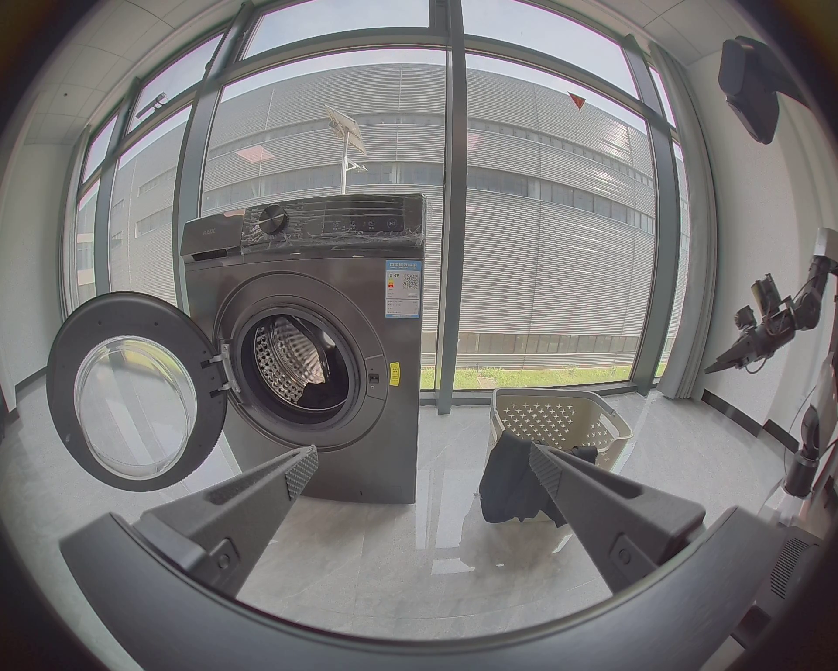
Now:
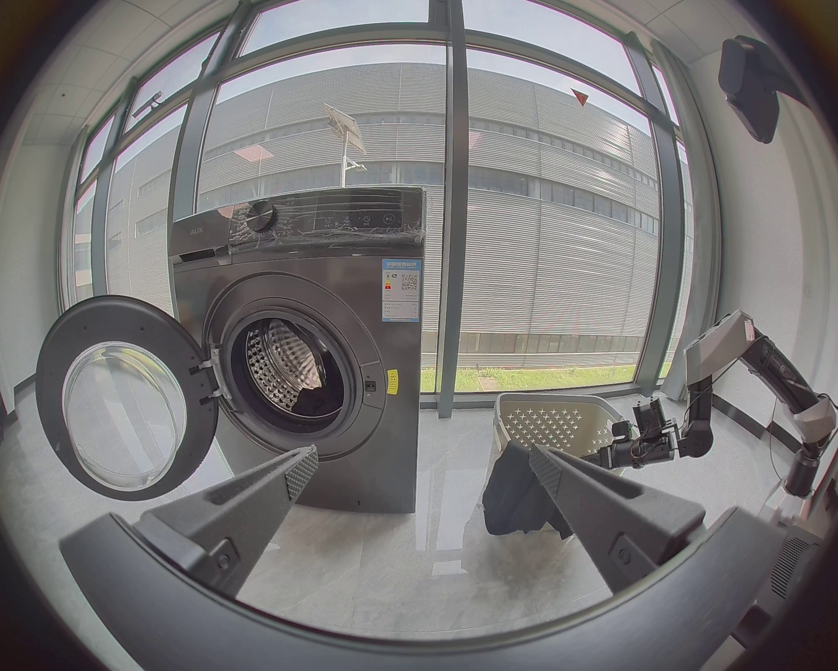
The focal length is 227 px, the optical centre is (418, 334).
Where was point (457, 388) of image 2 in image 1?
[456, 386]
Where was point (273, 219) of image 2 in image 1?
[284, 223]
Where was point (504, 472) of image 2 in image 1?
[499, 461]
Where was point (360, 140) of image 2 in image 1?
[361, 141]
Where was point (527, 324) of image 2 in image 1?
[526, 323]
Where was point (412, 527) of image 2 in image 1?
[412, 518]
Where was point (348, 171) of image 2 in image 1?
[349, 172]
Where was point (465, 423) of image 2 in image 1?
[463, 419]
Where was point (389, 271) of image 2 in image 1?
[391, 271]
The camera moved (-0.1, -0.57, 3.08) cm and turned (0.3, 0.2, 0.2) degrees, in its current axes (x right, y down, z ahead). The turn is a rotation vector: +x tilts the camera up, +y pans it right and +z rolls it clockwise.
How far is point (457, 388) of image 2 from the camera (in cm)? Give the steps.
Same point in image 1: (456, 386)
Lens distortion: small
Without the rotation = (456, 386) rotated by (-0.3, -0.2, -0.2) degrees = (455, 387)
Shift in x = 455 - 457 = -2 px, too small to triangulate
Depth: about 120.7 cm
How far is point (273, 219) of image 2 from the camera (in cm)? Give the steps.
Same point in image 1: (284, 223)
Lens distortion: too large to triangulate
Depth: about 34.1 cm
